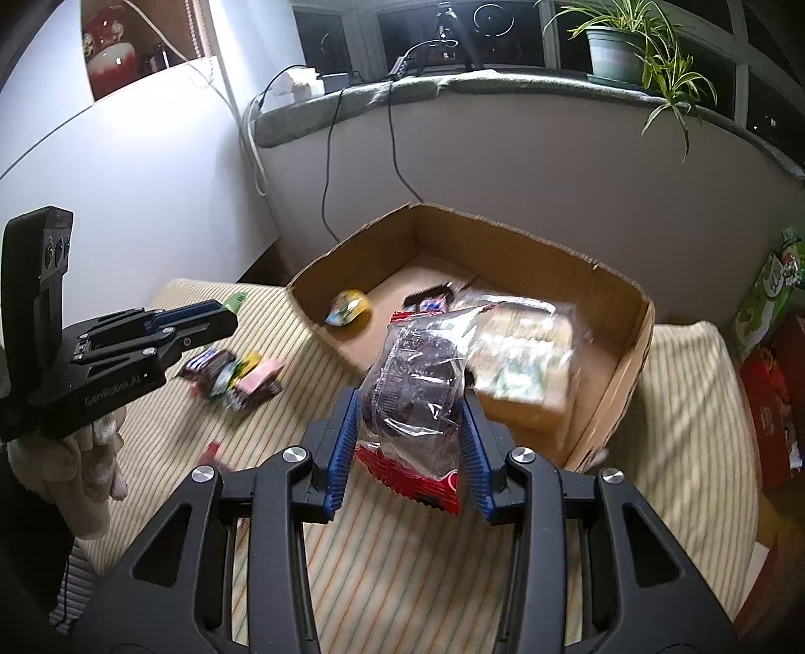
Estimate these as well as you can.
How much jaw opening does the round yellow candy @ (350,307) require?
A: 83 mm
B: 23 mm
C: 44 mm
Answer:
C
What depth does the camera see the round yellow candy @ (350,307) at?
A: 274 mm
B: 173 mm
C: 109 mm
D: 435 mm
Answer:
A
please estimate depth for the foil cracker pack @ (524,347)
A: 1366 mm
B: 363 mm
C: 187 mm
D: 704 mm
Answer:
C
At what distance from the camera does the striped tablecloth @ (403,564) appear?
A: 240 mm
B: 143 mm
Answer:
B
